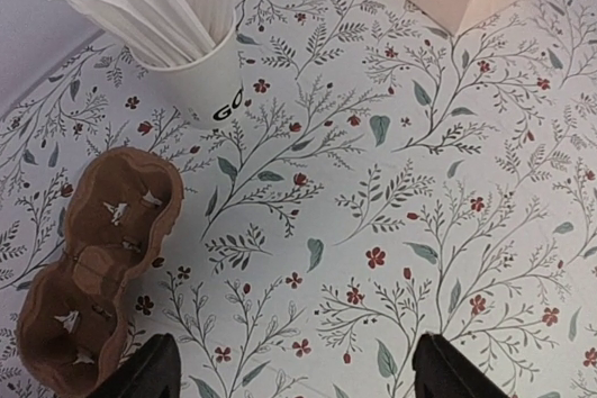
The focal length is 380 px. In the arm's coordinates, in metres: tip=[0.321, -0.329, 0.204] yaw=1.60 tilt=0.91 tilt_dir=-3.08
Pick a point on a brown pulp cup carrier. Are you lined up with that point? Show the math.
Brown pulp cup carrier: at (125, 206)
Going straight down, the gripper lands at: (311, 344)
Error right in the image ~ -0.170 m
Error up in the image ~ 0.116 m
Image right, in the arm's axes = (cos(yaw), sin(yaw)) = (cos(1.60), sin(1.60)) = (-0.029, 1.000)
Image up, in the arm's axes = (-sin(yaw), cos(yaw)) = (-1.000, -0.029)
Move = error right * image right + error up * image up = -0.170 * (-0.029, 1.000) + 0.116 * (-1.000, -0.029) = (-0.111, -0.173) m
Goal = tip + move = (0.321, -0.329) + (-0.111, -0.173) = (0.210, -0.502) m
Distance to move = sqrt((-0.111)**2 + (-0.173)**2) = 0.206 m
Lined up (within 0.02 m)? 0.206 >= 0.02, so no
